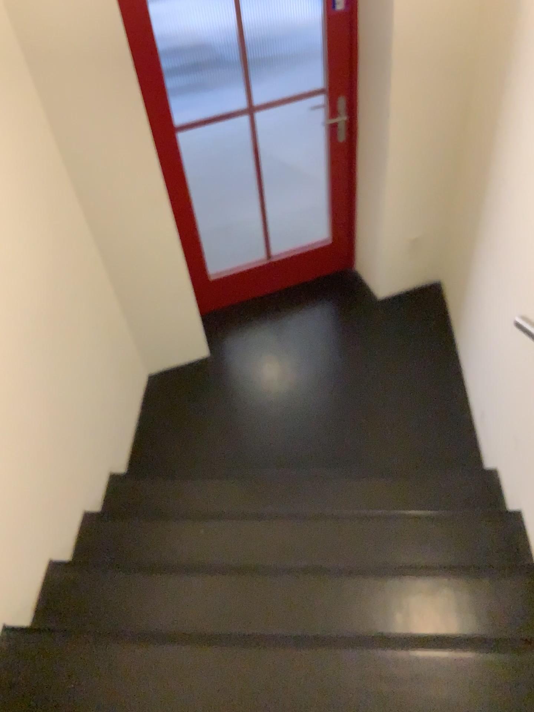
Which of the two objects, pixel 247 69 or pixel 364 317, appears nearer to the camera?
pixel 247 69

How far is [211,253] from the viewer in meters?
4.02

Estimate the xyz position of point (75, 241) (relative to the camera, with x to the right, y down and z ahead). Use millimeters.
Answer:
(-766, -445, 2383)

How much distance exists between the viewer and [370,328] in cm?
336

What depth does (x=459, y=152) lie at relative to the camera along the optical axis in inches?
114

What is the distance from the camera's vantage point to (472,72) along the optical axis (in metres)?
2.61

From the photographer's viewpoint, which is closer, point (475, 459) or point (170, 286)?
point (475, 459)

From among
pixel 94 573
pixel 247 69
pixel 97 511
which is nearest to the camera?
pixel 94 573

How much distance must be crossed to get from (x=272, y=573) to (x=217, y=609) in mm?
241

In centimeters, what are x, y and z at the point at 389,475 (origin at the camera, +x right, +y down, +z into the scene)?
(52, 52, 258)

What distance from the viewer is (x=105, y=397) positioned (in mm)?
2676

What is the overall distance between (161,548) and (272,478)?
639 mm

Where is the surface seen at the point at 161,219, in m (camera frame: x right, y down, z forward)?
(-0.47, -0.59, 2.63)

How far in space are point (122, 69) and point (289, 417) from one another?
1.70 m

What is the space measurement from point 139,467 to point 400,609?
4.67 feet

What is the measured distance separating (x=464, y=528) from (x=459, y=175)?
1705 mm

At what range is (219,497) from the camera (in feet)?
8.25

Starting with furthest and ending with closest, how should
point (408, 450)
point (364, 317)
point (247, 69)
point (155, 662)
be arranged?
point (364, 317) > point (247, 69) > point (408, 450) > point (155, 662)

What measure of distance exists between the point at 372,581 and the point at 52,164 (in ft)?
6.06

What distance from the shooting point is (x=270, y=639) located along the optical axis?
5.50ft

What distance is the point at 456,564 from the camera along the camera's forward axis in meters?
1.99

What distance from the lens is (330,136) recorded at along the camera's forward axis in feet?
9.75

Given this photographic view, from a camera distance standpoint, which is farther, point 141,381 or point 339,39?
point 141,381
